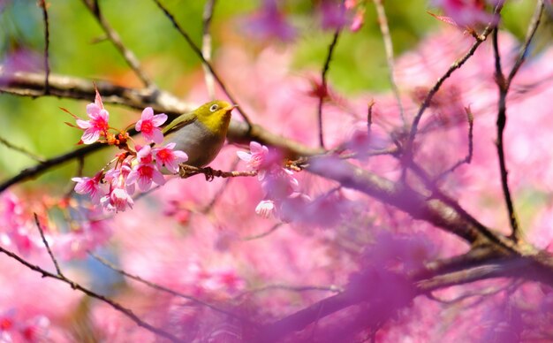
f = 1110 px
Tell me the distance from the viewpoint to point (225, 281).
1033 mm
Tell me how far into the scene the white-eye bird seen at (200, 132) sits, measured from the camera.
812 mm
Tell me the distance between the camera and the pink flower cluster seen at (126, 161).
730 mm
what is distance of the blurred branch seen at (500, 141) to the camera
810 mm
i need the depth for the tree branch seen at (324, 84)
875 mm
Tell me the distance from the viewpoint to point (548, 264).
762 mm
